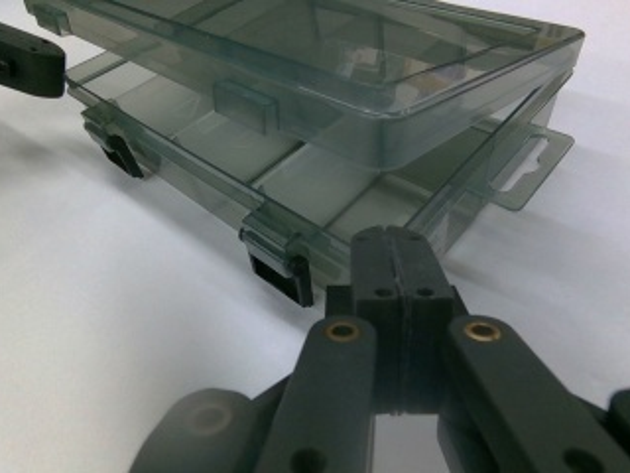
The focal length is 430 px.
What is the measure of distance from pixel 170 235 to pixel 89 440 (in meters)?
0.083

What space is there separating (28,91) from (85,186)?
0.176ft

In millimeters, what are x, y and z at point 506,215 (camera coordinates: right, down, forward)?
(77, -8, 166)

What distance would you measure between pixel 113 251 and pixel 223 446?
6.28 inches

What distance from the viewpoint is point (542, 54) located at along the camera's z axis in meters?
0.137

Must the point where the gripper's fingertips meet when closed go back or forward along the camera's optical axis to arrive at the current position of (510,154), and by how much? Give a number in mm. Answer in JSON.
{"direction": "forward", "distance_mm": 27}

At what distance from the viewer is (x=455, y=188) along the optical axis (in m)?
0.129

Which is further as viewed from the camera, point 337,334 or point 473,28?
point 473,28

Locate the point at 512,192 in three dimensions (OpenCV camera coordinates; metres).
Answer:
(0.061, -0.014, 0.128)

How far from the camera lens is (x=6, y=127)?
0.276 m

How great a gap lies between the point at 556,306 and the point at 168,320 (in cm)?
13.6

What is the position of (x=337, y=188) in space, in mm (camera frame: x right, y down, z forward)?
(10, -21, 188)

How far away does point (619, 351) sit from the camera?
0.406 ft

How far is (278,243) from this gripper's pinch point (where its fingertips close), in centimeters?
3.7

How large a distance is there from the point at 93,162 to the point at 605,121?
259 mm

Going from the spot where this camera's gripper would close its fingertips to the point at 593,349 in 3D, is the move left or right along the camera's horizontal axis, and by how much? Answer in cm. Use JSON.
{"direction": "right", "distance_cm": 6.9}

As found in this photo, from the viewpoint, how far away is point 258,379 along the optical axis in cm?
13.9

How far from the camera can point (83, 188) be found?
223 millimetres

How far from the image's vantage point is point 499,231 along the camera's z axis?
16.1cm

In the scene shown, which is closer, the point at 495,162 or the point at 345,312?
the point at 345,312

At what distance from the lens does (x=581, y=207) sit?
0.530ft

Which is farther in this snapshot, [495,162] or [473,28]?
[473,28]

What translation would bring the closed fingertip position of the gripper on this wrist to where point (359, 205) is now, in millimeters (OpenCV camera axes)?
(2, -19, 70)

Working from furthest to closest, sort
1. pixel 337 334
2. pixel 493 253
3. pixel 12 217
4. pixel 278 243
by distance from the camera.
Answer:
1. pixel 12 217
2. pixel 493 253
3. pixel 278 243
4. pixel 337 334

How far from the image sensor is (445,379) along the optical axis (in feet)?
0.244

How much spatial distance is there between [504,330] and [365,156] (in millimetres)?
50

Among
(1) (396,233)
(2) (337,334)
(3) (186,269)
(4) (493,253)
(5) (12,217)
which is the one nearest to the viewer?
(2) (337,334)
